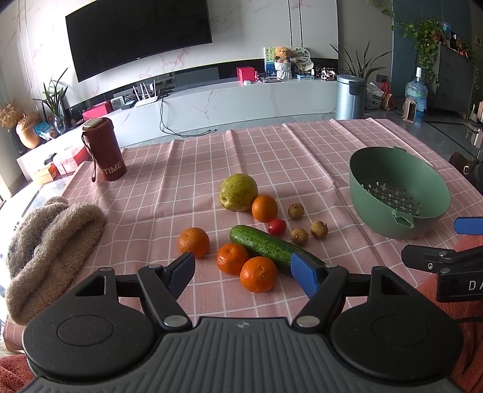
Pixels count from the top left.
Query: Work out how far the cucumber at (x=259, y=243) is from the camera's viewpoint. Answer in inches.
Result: about 11.5 inches
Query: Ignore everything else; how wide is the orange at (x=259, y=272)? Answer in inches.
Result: about 1.7 inches
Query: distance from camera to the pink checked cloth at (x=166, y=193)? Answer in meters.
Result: about 0.450 meters
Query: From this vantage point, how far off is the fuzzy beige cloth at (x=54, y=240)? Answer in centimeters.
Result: about 27.8 centimeters
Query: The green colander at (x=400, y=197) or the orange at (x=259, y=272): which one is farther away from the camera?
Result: the green colander
